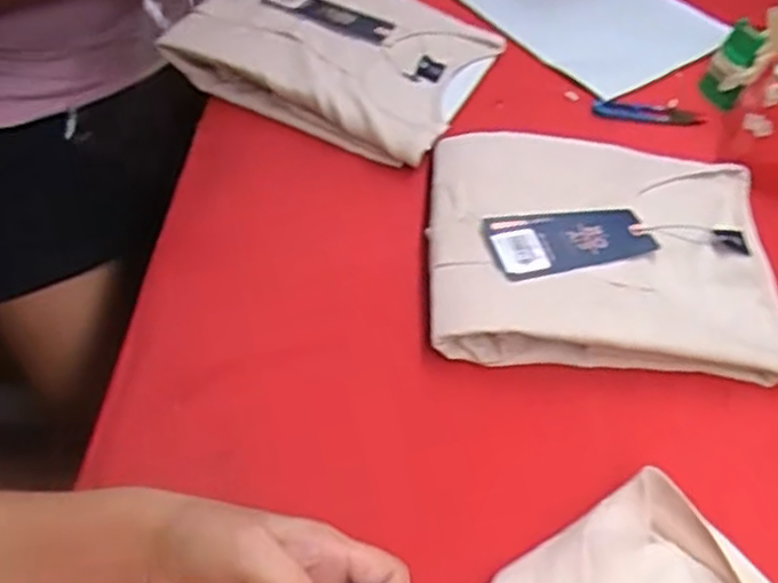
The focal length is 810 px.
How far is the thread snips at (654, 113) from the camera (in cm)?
74.4
